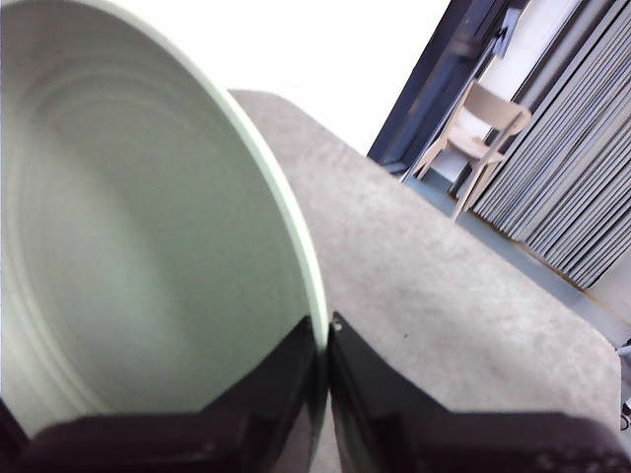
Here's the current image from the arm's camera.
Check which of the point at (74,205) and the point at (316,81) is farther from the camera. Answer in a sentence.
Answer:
The more distant is the point at (316,81).
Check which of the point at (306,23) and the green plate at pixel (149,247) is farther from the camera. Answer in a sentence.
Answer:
The more distant is the point at (306,23).
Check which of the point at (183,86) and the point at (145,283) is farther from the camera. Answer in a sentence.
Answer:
The more distant is the point at (145,283).
